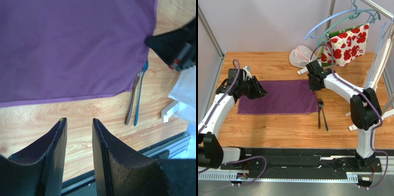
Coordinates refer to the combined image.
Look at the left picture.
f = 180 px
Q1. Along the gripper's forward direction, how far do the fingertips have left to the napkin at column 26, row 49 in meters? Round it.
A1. The napkin at column 26, row 49 is 0.15 metres ahead.

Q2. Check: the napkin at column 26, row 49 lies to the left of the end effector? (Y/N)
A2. Y.

